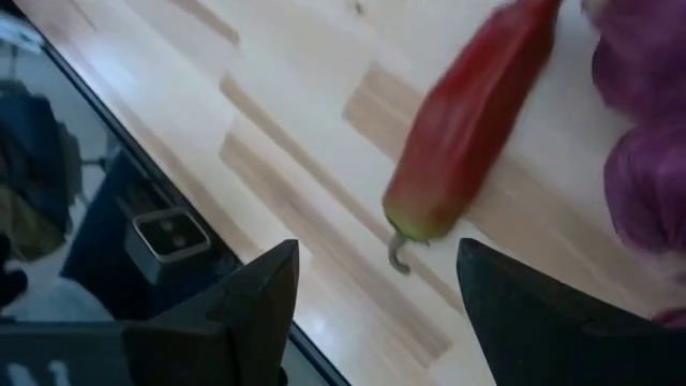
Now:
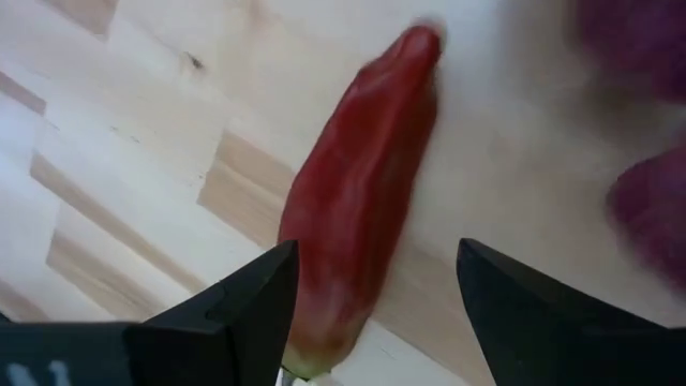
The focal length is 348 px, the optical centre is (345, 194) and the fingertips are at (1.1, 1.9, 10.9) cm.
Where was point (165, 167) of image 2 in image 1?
[320, 88]
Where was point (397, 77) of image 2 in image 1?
[526, 14]
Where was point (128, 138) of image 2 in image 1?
[295, 65]
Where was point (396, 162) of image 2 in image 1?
[511, 87]
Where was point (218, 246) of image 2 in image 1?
[355, 154]
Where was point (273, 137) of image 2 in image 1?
[410, 69]
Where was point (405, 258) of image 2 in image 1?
[502, 172]
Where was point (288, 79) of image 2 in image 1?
[431, 22]
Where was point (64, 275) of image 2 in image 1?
[230, 166]
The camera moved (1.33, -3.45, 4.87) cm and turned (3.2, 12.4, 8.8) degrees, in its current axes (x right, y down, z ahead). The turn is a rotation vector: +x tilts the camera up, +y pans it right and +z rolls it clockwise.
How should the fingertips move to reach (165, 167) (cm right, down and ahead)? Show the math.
Match in image 1: (320, 88)
Lens distortion: small
With the camera's turn undone = (320, 88) rotated by (-3.2, -12.4, -8.8) degrees = (228, 116)
Parallax in x = 228 − 165 = 63 px
Pixels from centre = 228 − 345 = -117 px
Depth = (focal length × move right − pixels from centre × move ahead) ÷ parallax = (348 × 1.33 − (-117) × 4.87) ÷ 63 = (462.84 − (-569.79)) ÷ 63 = 1032.63 ÷ 63 = 16.4 cm
Right of the camera = (x − centre x) × depth ÷ focal length = (165 − 345) × 16.4 ÷ 348 = -8.5 cm
Down from the camera = (y − centre y) × depth ÷ focal length = (167 − 194) × 16.4 ÷ 348 = -1.3 cm
From the fingertips = (right, down, depth) − fingertips = (-8.5, -1.3, 16.4) − (1.1, 1.9, 10.9) = (-9.6, -3.2, 5.5) cm
If I closed now, would that point be between the fingertips? no
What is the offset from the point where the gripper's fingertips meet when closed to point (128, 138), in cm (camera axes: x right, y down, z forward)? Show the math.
Match in image 1: (295, 65)
Lens distortion: small
With the camera's turn undone = (295, 65) rotated by (-3.2, -12.4, -8.8) degrees = (197, 95)
Parallax in x = 197 − 128 = 69 px
Pixels from centre = 197 − 345 = -148 px
Depth = (focal length × move right − pixels from centre × move ahead) ÷ parallax = (348 × 1.33 − (-148) × 4.87) ÷ 69 = (462.84 − (-720.76)) ÷ 69 = 1183.6 ÷ 69 = 17.2 cm
Right of the camera = (x − centre x) × depth ÷ focal length = (128 − 345) × 17.2 ÷ 348 = -10.7 cm
Down from the camera = (y − centre y) × depth ÷ focal length = (138 − 194) × 17.2 ÷ 348 = -2.8 cm
From the fingertips = (right, down, depth) − fingertips = (-10.7, -2.8, 17.2) − (1.1, 1.9, 10.9) = (-11.8, -4.7, 6.3) cm
If I closed now, would that point be between the fingertips? no
